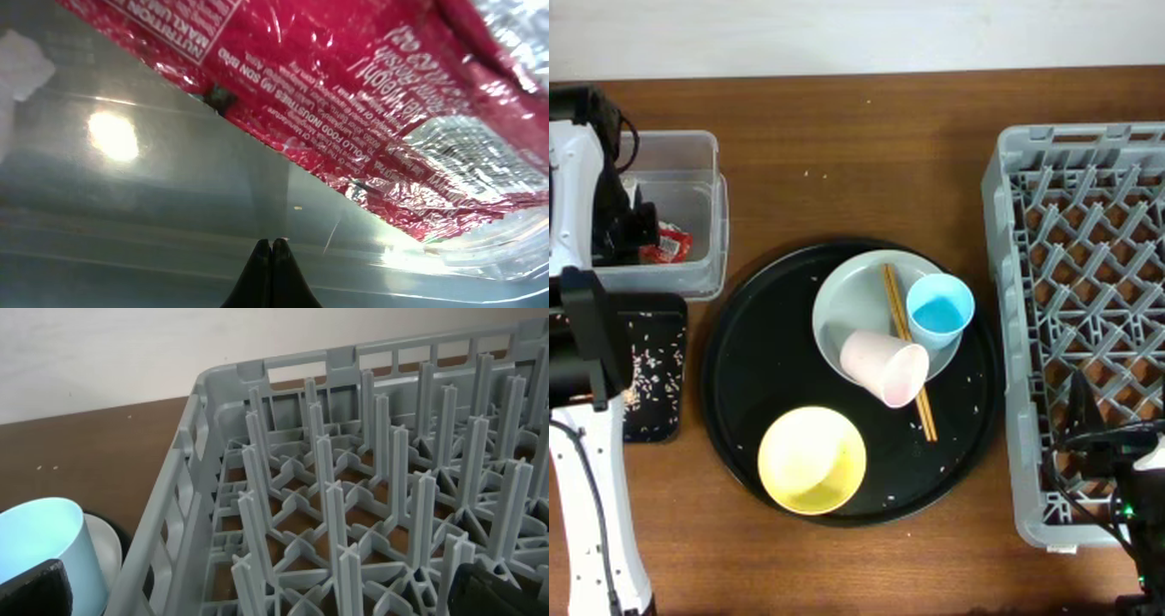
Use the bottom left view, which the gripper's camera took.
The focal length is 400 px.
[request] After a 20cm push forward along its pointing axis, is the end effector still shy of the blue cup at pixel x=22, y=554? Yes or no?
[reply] no
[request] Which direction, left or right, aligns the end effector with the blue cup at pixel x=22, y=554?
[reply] left
